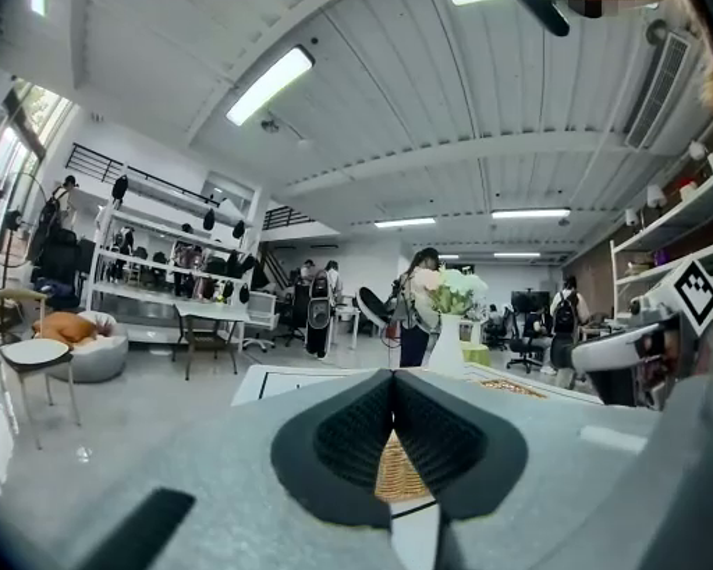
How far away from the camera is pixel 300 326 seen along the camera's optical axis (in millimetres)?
3916

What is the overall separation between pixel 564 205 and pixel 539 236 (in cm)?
148.3

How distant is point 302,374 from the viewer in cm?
56.3

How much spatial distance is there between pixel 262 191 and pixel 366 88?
2611mm

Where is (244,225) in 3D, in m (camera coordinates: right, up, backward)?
(-1.598, 0.813, -2.793)

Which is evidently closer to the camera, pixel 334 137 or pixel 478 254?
pixel 334 137

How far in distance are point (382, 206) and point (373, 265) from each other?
141.3 centimetres

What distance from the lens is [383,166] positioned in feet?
8.404

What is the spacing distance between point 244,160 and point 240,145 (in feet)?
1.399

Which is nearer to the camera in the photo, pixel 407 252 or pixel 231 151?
pixel 231 151

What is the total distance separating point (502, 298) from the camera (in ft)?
14.534

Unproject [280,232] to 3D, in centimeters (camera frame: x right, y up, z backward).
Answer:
(-208.0, 140.3, -555.0)

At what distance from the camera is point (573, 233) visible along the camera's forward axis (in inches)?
122.21

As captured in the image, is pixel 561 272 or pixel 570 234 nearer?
pixel 570 234

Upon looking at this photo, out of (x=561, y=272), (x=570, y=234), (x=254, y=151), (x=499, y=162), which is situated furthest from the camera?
(x=561, y=272)

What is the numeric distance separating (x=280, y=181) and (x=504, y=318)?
19.670ft

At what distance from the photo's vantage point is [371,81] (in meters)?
1.442

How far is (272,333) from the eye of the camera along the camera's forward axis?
421.0 cm

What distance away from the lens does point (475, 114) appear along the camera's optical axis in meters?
1.524

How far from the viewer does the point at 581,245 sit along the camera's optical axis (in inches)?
132.15

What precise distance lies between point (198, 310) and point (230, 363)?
86.8cm

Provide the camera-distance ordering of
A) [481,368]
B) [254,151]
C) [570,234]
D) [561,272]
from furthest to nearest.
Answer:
[561,272], [570,234], [254,151], [481,368]

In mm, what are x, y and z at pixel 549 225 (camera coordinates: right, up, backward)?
(3901, 1183, -3095)
